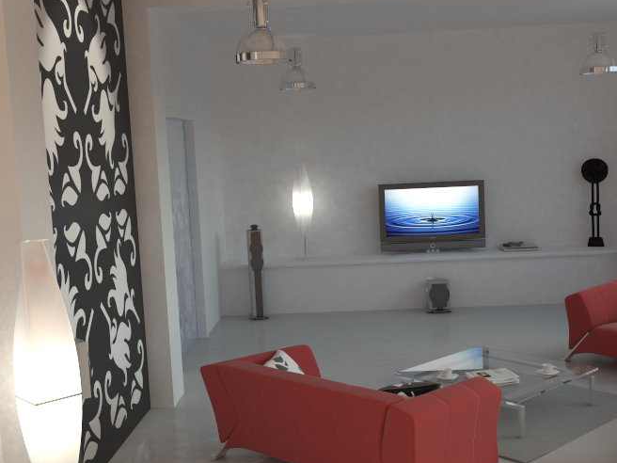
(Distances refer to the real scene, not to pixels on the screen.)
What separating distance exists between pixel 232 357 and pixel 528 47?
5.55 meters

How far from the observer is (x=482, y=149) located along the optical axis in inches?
429

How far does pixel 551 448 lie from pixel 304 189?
5681 millimetres

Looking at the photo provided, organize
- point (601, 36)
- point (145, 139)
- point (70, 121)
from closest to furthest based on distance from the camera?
point (70, 121) → point (145, 139) → point (601, 36)

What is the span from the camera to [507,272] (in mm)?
10444

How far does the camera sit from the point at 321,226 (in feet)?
36.5

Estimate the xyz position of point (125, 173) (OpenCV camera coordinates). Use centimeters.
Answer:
(-144, -46, 660)

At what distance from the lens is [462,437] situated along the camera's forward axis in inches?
190

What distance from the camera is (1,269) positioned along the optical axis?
13.5 ft

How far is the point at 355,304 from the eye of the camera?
10607mm

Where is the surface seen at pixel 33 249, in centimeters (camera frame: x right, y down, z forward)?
(-124, 8, 378)

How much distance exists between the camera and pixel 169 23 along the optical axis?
8.40 meters

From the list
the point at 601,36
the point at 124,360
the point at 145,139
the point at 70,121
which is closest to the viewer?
the point at 70,121

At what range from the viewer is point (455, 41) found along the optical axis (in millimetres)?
10751

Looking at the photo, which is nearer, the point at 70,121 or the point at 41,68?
the point at 41,68

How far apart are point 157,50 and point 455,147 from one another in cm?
506

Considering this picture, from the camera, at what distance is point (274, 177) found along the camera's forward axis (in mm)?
11092

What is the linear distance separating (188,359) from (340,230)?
3.31m

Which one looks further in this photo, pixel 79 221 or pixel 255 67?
pixel 255 67

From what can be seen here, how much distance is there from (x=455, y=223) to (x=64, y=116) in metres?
6.50

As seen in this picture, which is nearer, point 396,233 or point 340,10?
point 340,10

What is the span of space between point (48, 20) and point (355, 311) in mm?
6311

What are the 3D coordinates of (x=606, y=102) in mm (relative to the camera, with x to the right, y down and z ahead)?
(3838, -1667, 10720)
